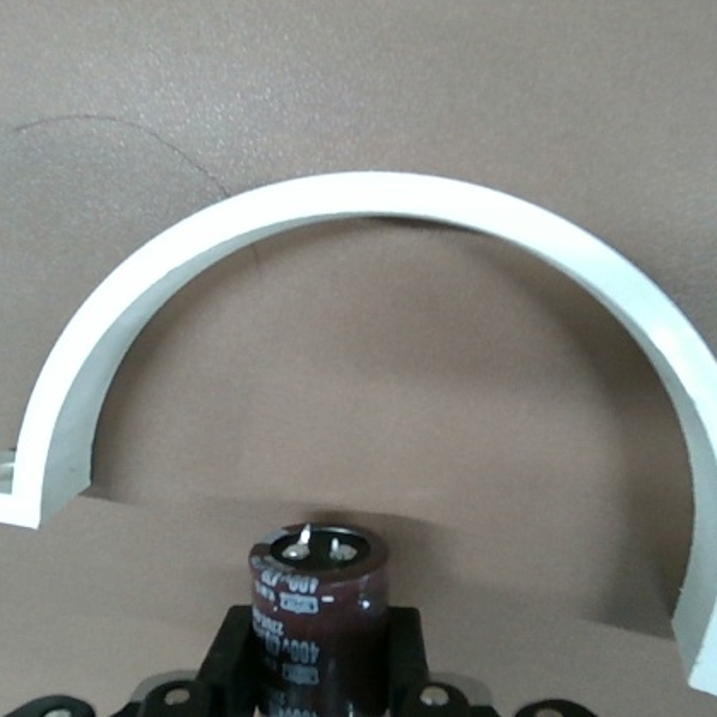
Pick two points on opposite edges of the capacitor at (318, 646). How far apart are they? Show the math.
True span ≈ 2.6 cm
Edges: (259, 646), (384, 646)
Apparent span = 384 - 259 = 125 px
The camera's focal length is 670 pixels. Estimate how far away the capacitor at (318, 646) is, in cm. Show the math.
Distance from the camera = focal length * true span / apparent span = 670 * 2.6 / 125 = 13.9 cm
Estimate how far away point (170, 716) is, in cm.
11.1
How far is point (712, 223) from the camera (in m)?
0.14
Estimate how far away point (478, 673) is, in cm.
17.3
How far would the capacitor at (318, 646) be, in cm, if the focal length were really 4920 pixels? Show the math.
Distance from the camera = focal length * true span / apparent span = 4920 * 2.6 / 125 = 102.3 cm
